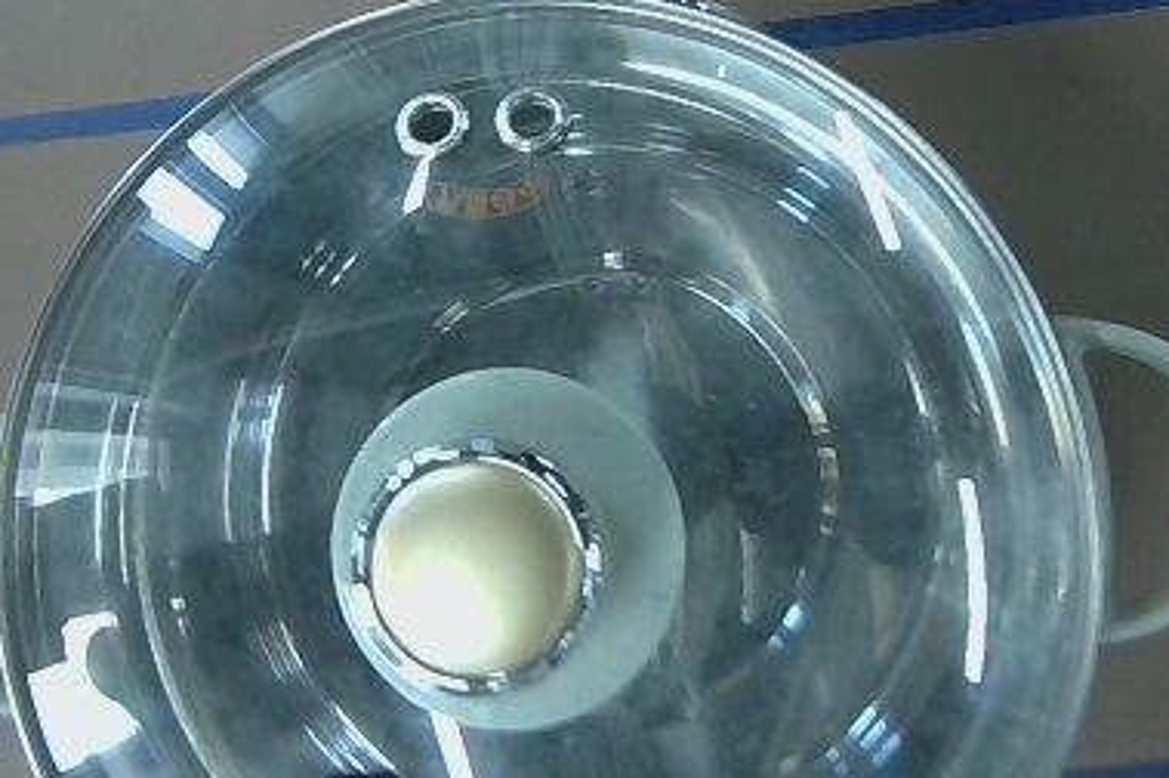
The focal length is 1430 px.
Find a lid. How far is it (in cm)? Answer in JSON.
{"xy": [541, 415], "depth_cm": 27.1}
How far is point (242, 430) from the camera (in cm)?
34.8
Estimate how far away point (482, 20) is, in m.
0.321
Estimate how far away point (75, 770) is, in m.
0.312
